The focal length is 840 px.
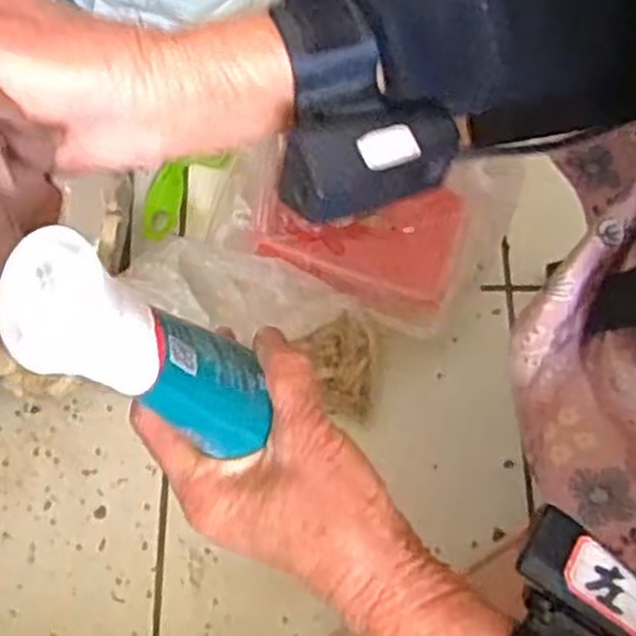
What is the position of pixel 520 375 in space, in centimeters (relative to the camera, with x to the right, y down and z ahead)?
(10.5, 2.6, 45.3)

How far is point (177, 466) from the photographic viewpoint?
1.219ft

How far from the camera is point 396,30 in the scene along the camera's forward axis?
0.31 m

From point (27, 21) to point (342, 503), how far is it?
0.22m

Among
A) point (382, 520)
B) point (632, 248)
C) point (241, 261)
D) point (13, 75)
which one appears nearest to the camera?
point (13, 75)

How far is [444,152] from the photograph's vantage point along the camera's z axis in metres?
0.32

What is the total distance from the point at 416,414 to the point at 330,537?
1.392 feet

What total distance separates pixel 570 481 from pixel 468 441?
29.6cm

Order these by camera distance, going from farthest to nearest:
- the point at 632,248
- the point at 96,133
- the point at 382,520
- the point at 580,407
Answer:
the point at 580,407 → the point at 632,248 → the point at 382,520 → the point at 96,133

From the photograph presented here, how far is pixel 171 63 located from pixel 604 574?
0.26 metres

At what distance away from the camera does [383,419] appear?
0.76 m

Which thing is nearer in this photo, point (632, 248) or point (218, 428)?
point (218, 428)

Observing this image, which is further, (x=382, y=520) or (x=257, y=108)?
(x=382, y=520)

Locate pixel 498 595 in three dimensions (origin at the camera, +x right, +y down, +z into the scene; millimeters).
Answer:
(129, 192, 664)

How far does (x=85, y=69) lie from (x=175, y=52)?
33 mm

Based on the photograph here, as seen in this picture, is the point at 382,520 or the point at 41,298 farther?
the point at 382,520

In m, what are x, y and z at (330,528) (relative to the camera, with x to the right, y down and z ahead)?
(0.004, 0.078, 0.349)

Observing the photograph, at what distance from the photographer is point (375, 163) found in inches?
11.89

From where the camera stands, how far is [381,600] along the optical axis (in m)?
0.34

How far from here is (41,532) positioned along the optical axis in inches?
29.04

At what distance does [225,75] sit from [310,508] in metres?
0.17

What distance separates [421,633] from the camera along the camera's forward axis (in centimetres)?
33.8

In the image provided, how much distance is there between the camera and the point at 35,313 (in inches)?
11.11
